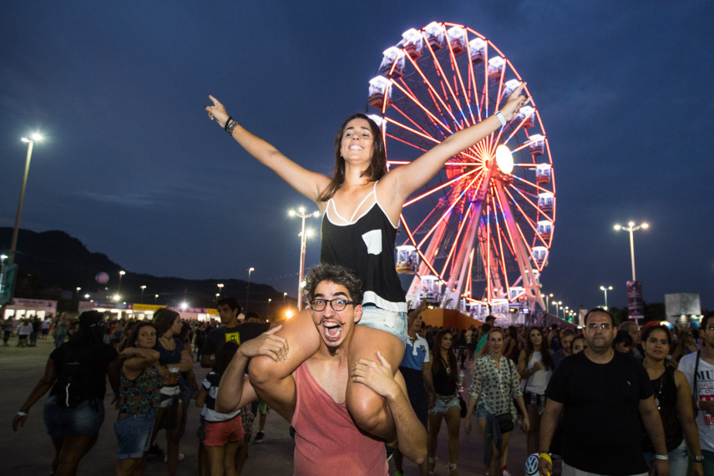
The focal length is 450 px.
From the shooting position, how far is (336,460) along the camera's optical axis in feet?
7.00

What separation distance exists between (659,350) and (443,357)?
124 inches

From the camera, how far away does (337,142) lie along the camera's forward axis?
9.38 feet

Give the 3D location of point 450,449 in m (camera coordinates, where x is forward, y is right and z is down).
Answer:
(6.29, 1.29, 2.93)

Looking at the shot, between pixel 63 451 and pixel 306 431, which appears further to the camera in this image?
pixel 63 451

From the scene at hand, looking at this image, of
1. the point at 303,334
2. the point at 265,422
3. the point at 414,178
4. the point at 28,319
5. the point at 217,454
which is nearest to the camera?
the point at 303,334

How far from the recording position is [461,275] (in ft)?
95.9

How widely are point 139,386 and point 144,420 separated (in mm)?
355

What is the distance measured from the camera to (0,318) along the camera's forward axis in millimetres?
30703

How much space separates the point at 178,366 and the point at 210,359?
1.69ft

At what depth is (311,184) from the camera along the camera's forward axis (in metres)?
2.82

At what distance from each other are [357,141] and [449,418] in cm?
524

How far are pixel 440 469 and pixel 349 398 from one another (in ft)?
17.9

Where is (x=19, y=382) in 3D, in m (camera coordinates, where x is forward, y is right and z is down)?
(12.31, -9.14, 3.93)

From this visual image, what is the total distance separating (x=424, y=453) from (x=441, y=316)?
26432mm

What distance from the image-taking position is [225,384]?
2.23 meters

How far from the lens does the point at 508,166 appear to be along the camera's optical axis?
87.5 feet

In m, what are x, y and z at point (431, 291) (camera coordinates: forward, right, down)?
(29.73, 4.86, 3.53)

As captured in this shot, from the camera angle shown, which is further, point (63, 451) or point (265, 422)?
point (265, 422)

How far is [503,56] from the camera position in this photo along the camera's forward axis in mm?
27016

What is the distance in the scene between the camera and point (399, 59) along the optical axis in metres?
24.1

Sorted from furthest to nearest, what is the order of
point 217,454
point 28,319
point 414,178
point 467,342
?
point 28,319
point 467,342
point 217,454
point 414,178

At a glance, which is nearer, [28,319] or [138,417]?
[138,417]
